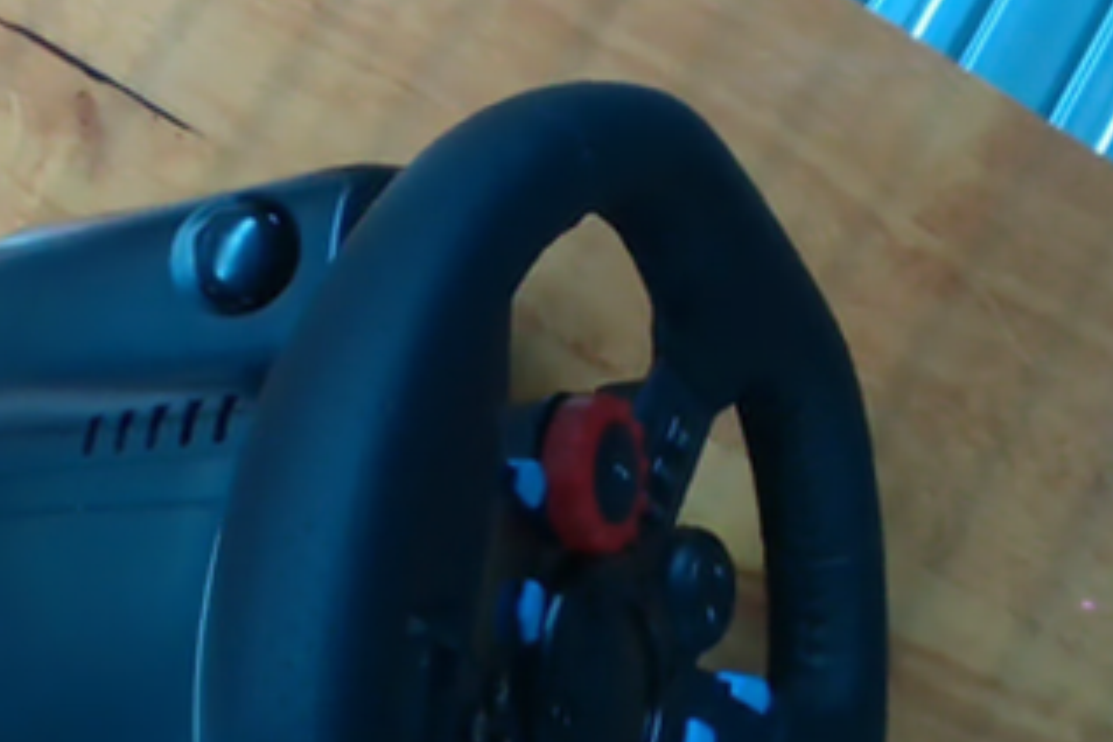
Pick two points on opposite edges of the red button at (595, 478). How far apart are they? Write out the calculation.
Real size ~ 3.3 cm
Opposite edges: (595, 397), (595, 551)
Size in pixels = 551 - 397 = 154 px
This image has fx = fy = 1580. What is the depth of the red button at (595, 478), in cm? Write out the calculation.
Distance = focal length * real size / size in pixels = 1580 * 3.3 / 154 = 33.9 cm
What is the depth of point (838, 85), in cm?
55.9
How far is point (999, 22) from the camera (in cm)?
57.4
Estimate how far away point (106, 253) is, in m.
0.426
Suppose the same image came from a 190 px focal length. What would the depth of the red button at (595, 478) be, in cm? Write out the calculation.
Distance = focal length * real size / size in pixels = 190 * 3.3 / 154 = 4.1 cm
